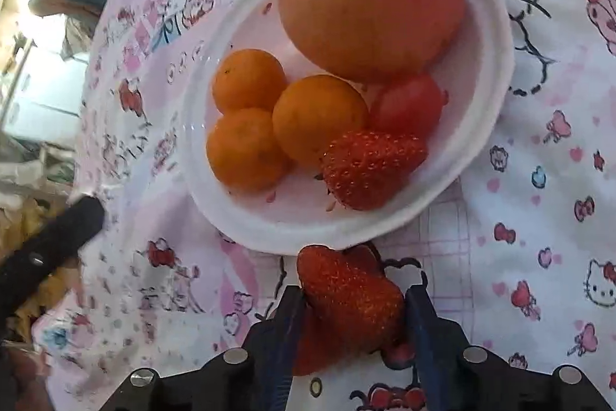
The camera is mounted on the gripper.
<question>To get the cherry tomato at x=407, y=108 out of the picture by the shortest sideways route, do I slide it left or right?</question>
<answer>Right</answer>
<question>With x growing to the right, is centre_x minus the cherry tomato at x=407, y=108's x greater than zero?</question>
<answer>No</answer>
